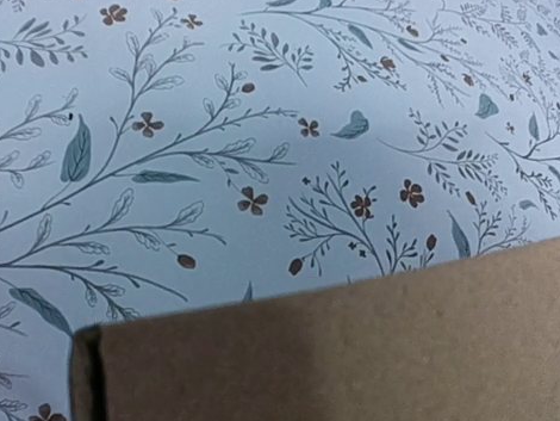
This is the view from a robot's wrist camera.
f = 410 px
<question>Is the gap between the camera and the spot at 106,253 smaller than 10 inches?</question>
<answer>Yes.</answer>
<question>Is the gap between the camera and the spot at 60,280 smaller than 3 inches?</question>
<answer>No.</answer>
<question>Is the gap between the camera and the spot at 109,63 smaller than 20 inches?</question>
<answer>Yes.</answer>
<question>Is the gap between the camera and the spot at 364,246 smaller than 3 inches?</question>
<answer>No.</answer>
